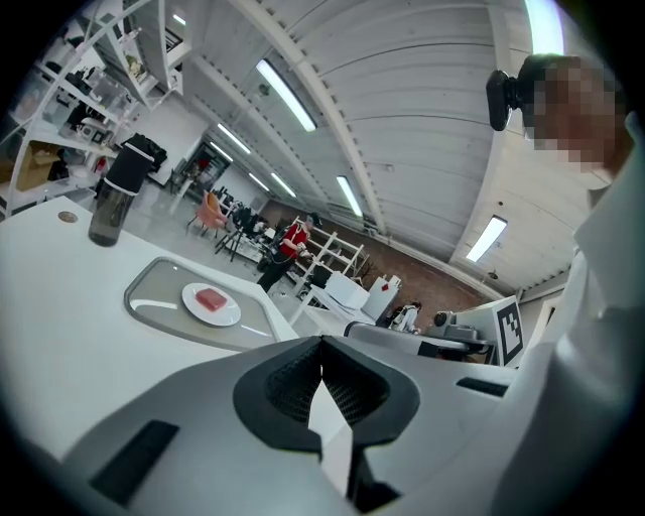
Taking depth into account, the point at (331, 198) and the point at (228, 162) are 394 centimetres apart.
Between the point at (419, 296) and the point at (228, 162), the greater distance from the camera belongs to the point at (228, 162).
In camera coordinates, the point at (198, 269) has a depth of 43 centimetres.
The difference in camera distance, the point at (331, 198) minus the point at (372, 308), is 158 centimetres.
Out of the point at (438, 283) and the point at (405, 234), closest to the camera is the point at (438, 283).
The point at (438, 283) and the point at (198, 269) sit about 422 centimetres from each other.
